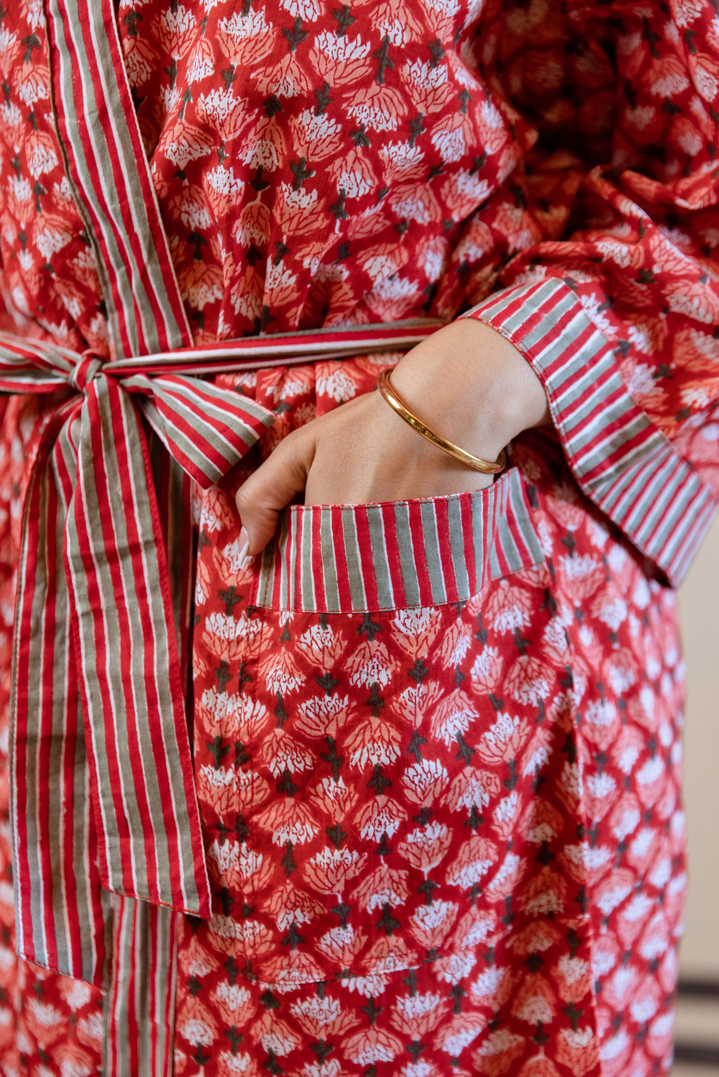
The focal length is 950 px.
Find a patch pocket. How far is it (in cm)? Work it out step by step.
Location: (398, 552)
Endpoints: (256, 578), (534, 526)
Apparent span = sqrt((534 - 256)^2 + (578 - 526)^2) = 283 px
True span ≈ 12.5 cm
Distance = focal length * true span / apparent span = 950 * 12.5 / 283 = 42.0 cm
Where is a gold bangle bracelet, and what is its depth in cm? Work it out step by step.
Location: (433, 435)
Endpoints: (377, 388), (495, 474)
Apparent span = sqrt((495 - 377)^2 + (474 - 388)^2) = 146 px
True span ≈ 6.3 cm
Distance = focal length * true span / apparent span = 950 * 6.3 / 146 = 41.0 cm
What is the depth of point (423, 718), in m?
0.424
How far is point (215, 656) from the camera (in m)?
0.441
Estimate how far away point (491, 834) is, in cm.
44.3
